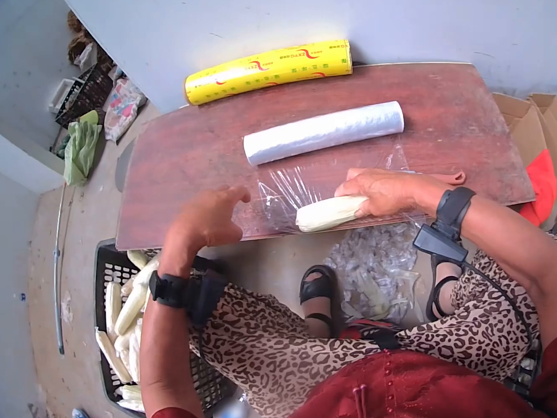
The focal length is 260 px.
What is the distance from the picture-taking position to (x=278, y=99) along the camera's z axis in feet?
1.88

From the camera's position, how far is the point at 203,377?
56.3 centimetres

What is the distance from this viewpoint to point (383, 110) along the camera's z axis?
41.1 centimetres

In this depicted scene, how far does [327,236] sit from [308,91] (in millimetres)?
404

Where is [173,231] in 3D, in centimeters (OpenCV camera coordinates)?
(-12.5, 2.5, 29.0)

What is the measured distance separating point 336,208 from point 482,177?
0.984ft

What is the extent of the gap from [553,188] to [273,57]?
2.330ft

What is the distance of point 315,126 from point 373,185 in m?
0.17

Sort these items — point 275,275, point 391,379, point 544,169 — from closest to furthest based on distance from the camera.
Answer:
1. point 391,379
2. point 544,169
3. point 275,275

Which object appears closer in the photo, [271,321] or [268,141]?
[271,321]

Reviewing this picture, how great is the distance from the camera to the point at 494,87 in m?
0.52

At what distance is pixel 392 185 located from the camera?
30.8cm

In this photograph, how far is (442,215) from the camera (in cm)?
24.9

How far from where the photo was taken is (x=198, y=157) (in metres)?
0.59

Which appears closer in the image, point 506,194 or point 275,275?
point 506,194

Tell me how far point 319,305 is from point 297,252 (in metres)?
0.18

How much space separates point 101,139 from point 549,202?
1954mm

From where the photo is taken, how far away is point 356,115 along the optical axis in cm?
42.0

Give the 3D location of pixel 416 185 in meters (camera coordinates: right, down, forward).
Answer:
(0.169, -0.030, 0.287)

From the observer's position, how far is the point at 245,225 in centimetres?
48.9

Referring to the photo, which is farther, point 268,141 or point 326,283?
point 326,283

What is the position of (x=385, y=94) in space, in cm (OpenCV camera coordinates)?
(22.4, -25.5, 49.3)

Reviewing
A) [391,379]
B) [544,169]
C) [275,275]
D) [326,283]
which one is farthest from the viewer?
[275,275]
